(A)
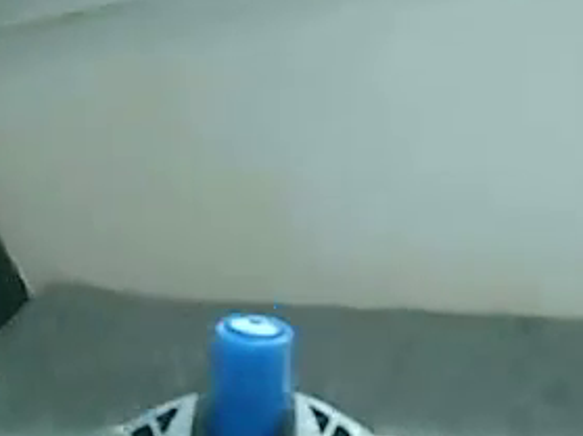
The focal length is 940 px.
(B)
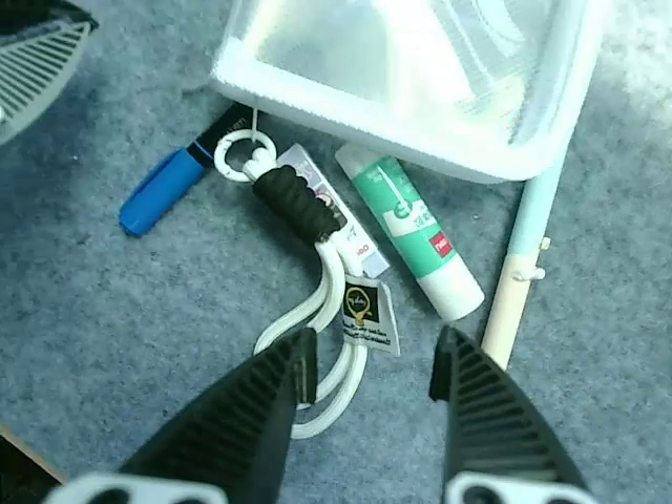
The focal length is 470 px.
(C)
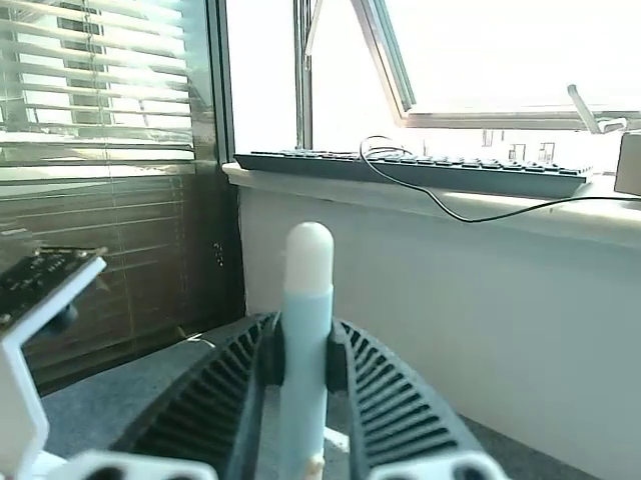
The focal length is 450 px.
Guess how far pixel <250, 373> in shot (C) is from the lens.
about 0.101 m

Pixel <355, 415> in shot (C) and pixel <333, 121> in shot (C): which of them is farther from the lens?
pixel <333, 121> in shot (C)

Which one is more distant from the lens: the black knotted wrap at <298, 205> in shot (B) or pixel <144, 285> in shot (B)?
pixel <144, 285> in shot (B)

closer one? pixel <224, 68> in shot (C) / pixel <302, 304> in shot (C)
pixel <302, 304> in shot (C)

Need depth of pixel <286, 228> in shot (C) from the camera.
about 0.649 m

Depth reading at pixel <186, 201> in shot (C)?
about 0.701 m

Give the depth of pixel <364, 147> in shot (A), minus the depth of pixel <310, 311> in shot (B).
0.372 m

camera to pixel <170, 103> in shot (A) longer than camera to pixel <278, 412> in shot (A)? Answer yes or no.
yes

